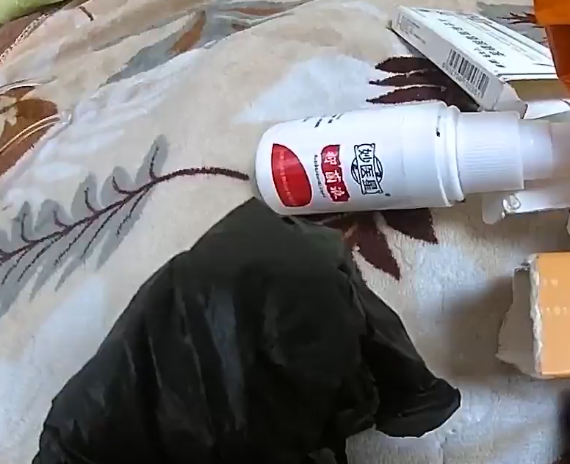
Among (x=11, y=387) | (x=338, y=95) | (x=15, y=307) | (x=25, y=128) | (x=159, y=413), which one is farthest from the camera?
(x=25, y=128)

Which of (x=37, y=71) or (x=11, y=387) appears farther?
(x=37, y=71)

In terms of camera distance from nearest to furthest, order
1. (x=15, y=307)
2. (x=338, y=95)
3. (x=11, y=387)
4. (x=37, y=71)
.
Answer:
(x=11, y=387), (x=15, y=307), (x=338, y=95), (x=37, y=71)

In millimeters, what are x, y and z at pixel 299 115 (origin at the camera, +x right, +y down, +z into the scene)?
(5, -45, 172)

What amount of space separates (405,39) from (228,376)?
0.202 meters

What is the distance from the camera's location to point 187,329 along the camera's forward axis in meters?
0.069

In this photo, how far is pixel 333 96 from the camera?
0.593 feet

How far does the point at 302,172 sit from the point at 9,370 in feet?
0.389

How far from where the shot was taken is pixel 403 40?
216 mm

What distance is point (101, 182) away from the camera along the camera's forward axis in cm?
18.3

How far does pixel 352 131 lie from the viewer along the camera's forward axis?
0.122 m

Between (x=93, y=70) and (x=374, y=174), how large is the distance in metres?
0.241

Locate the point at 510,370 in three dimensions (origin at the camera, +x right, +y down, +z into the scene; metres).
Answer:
(0.056, 0.035, 0.099)

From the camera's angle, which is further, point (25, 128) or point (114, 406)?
point (25, 128)

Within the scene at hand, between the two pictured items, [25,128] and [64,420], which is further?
[25,128]

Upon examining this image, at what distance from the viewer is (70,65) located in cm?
29.2

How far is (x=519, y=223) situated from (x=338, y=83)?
0.097m

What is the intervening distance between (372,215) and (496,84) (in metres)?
0.068

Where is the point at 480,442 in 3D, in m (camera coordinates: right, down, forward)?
(0.044, 0.049, 0.089)

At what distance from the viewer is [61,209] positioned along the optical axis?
18.3cm

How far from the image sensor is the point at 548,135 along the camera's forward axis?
3.88 inches

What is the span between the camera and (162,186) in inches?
6.42

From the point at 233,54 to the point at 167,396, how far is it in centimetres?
17.7
